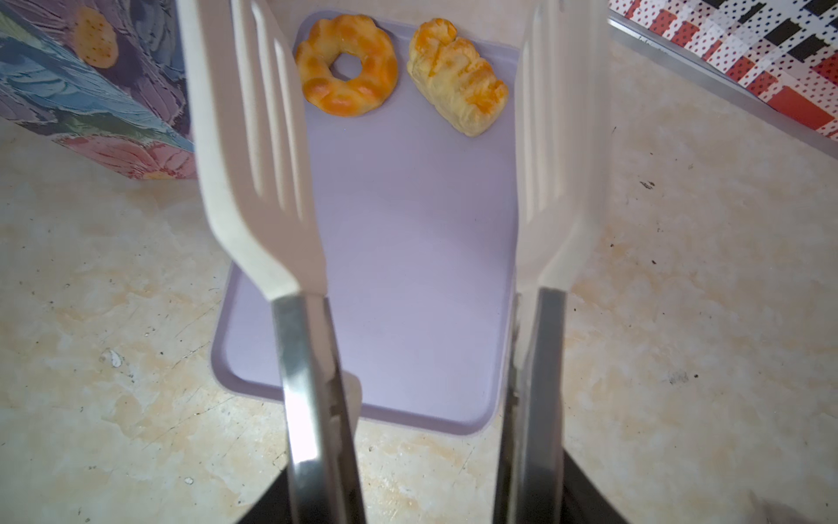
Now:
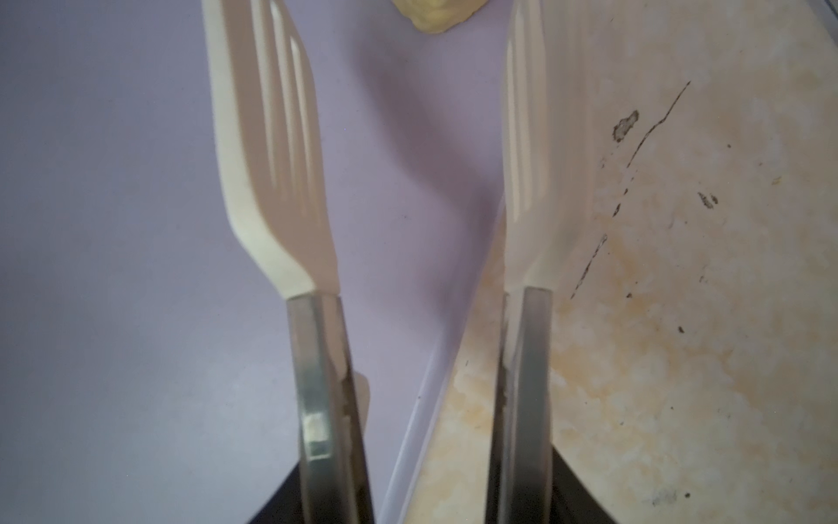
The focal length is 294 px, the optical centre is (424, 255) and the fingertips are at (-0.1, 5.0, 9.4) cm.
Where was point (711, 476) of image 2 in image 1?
[710, 361]
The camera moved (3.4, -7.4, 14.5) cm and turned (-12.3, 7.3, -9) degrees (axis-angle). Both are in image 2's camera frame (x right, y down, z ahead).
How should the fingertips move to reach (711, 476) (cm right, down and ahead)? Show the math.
Same point in image 1: (710, 361)
Lens distortion: small
Without the rotation = (710, 361) rotated by (12.3, -7.3, 9) degrees = (619, 321)
Disparity in y = 321 - 476 = -155 px
Pixels from centre = 321 - 255 = 66 px
Depth = (focal length * move down - pixels from centre * move ahead) / disparity = (294 * (-7.4) - 66 * 14.5) / (-155) = (-2175.6 - 957) / (-155) = -3132.6 / (-155) = 20.2 cm
Right of the camera ≈ 19.8 cm
Down from the camera ≈ 14.3 cm
Offset = (right, down, depth) - fingertips = (19.8, 14.3, 20.2) - (-0.1, 5.0, 9.4) = (19.9, 9.3, 10.8) cm
Between the fingers? no
